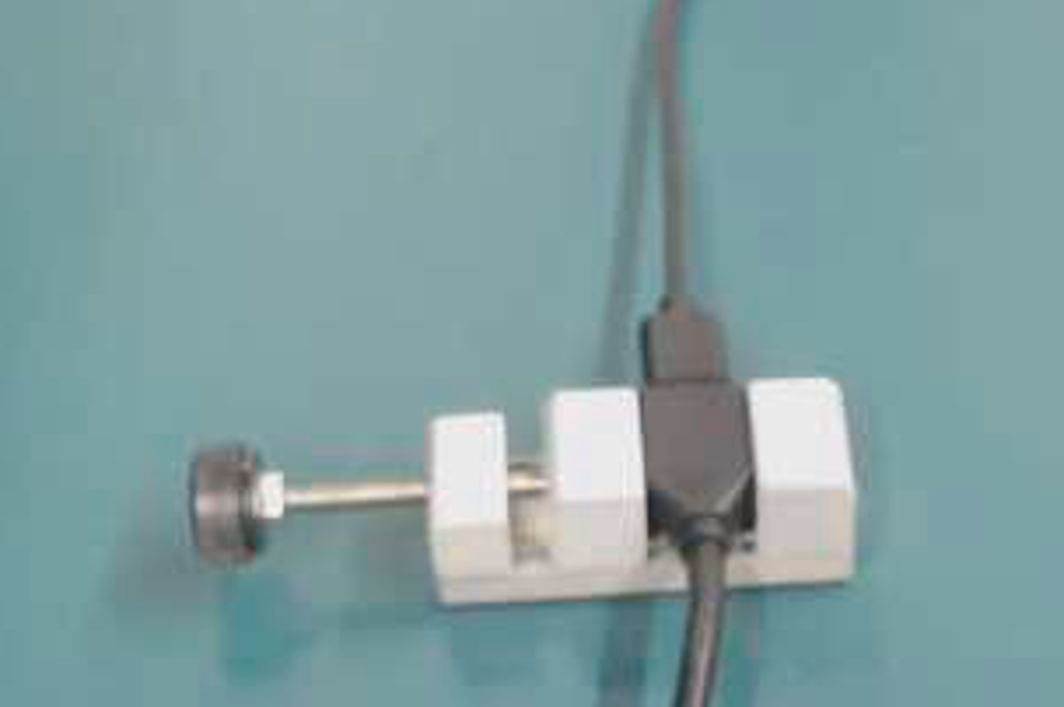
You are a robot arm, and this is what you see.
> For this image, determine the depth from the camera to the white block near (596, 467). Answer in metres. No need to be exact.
The camera is 0.34 m from the white block near (596, 467).
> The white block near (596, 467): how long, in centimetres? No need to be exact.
around 3 cm
